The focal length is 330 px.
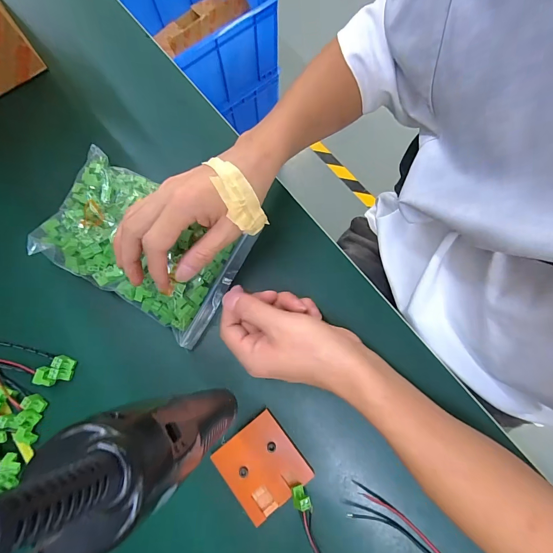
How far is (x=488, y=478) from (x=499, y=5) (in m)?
0.327

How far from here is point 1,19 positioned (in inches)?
15.15

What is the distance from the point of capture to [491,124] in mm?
236

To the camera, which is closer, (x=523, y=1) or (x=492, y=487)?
(x=523, y=1)

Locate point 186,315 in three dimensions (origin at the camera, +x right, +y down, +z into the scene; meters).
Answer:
(-0.094, 0.040, 0.338)

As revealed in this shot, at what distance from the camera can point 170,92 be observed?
1.449 ft

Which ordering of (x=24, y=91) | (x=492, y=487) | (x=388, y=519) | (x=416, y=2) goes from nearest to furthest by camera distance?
(x=492, y=487)
(x=416, y=2)
(x=388, y=519)
(x=24, y=91)

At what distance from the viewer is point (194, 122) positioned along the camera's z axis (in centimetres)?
42.7

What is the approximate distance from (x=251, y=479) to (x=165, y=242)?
23.9 cm

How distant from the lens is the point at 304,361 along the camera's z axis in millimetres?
266

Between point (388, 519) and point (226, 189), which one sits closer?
point (226, 189)

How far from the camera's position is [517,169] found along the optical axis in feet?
0.743

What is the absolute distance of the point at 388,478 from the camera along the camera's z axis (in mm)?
320

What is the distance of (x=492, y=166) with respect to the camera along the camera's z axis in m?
0.244

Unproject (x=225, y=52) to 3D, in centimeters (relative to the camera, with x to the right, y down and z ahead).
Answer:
(-13.8, -61.3, 89.0)

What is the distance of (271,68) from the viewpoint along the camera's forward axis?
3.390 feet

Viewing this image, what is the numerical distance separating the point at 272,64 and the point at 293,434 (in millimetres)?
1081

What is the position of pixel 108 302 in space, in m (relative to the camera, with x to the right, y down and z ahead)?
(-0.195, 0.031, 0.379)

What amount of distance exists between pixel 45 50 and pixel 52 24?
54 millimetres

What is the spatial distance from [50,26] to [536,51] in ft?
2.012

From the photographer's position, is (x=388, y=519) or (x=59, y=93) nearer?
(x=388, y=519)

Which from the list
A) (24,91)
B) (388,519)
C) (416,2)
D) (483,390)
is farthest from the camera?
(24,91)

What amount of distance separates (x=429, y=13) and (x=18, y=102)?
51.6cm
